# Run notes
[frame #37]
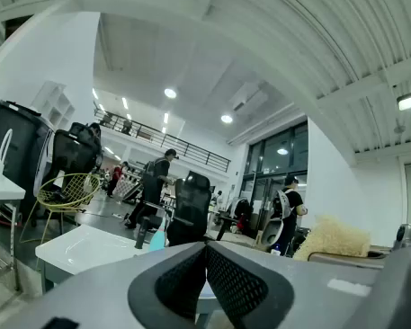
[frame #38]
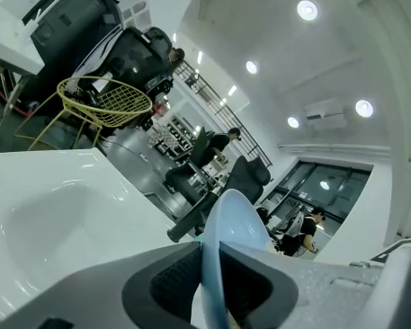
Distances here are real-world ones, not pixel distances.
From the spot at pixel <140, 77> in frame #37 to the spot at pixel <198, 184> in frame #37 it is 21 ft.
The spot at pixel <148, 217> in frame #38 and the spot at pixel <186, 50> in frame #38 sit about 24 ft from each other.
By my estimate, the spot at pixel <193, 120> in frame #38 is 18 ft from the camera.
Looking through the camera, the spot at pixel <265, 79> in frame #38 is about 16 ft away.
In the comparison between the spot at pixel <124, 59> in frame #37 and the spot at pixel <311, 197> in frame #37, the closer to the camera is the spot at pixel <311, 197> in frame #37.
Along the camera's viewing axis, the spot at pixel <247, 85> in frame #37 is 14 ft out.
